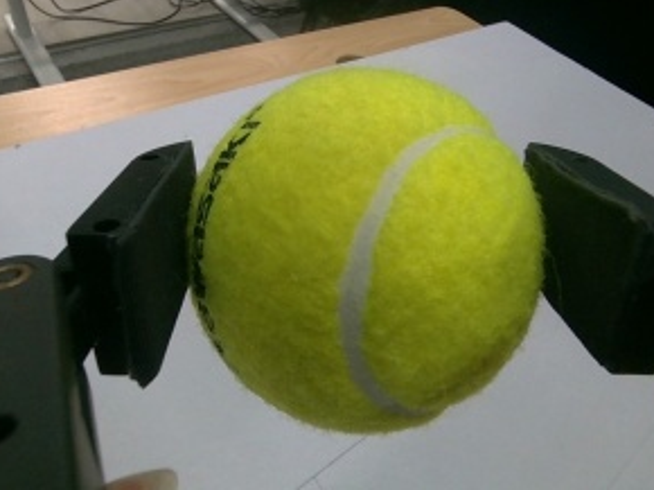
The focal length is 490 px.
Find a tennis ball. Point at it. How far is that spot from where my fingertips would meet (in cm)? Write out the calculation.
Where the fingertips would meet: at (348, 197), depth ≈ 10.8 cm
Tennis ball: at (364, 229), depth ≈ 6.0 cm
Forward = object depth - fingertip depth = 6.0 - 10.8 = -4.8 cm
Right of the fingertips ≈ 0.0 cm
Down from the fingertips ≈ 0.6 cm
Straight-line distance = √(forward² + right² + down²) = √((-4.8)² + 0.0² + 0.6²) = 4.8 cm
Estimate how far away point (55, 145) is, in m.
0.361
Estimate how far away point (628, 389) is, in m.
0.295
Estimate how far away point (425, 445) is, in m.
0.249
